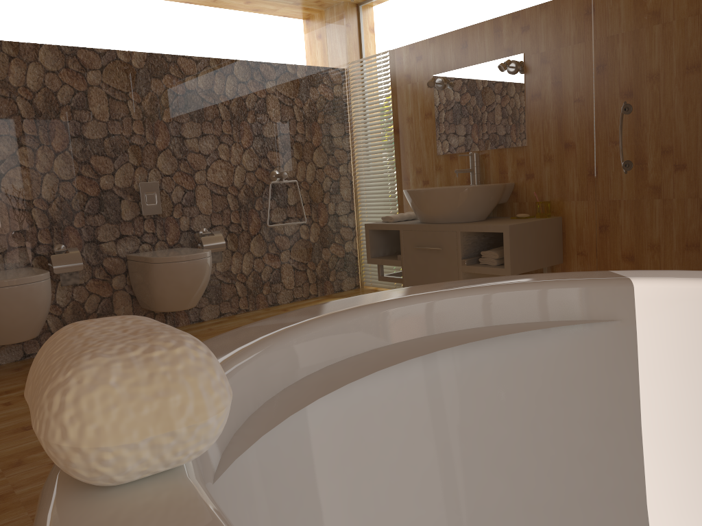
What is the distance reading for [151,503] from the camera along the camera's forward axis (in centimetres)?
31

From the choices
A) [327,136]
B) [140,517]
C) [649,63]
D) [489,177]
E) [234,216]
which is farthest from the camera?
[327,136]

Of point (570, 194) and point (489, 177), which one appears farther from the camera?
point (489, 177)

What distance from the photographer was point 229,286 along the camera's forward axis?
411 cm

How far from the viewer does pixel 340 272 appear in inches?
186

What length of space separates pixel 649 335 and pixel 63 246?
330 centimetres

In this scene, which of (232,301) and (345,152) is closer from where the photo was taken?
(232,301)

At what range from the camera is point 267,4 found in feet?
13.7

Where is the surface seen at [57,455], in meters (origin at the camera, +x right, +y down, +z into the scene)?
(-0.14, 0.10, 0.30)

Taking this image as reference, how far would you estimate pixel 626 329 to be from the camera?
81 centimetres

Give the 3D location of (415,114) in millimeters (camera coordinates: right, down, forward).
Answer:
(446, -1023, 4190)

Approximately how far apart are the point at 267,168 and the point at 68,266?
150 cm

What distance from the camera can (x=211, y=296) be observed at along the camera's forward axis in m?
4.03

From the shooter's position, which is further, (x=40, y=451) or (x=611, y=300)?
(x=40, y=451)

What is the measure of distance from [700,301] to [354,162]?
408 cm

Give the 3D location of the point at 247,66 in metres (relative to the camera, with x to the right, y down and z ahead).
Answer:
(-0.70, -1.33, 4.10)

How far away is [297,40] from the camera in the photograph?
4.35m

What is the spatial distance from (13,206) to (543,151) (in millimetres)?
2934

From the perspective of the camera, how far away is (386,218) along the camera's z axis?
397 centimetres

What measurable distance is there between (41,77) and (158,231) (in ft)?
3.46

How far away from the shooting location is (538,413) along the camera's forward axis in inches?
32.7

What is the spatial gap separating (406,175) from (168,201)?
164 centimetres

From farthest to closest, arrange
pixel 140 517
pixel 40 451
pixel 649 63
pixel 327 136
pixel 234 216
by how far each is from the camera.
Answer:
pixel 327 136 > pixel 234 216 > pixel 649 63 > pixel 40 451 > pixel 140 517
